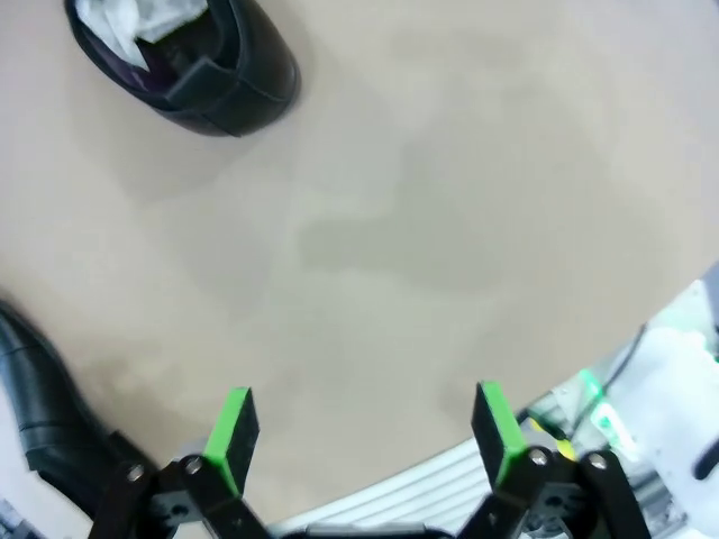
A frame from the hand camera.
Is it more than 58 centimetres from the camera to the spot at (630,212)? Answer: no
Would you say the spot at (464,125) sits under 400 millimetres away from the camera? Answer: yes
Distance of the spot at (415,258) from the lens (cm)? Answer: 26 centimetres or so.
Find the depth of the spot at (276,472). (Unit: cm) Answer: About 34 centimetres from the camera.
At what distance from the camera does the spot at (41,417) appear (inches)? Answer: I'd say 11 inches.
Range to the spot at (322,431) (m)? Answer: That's 0.32 metres.
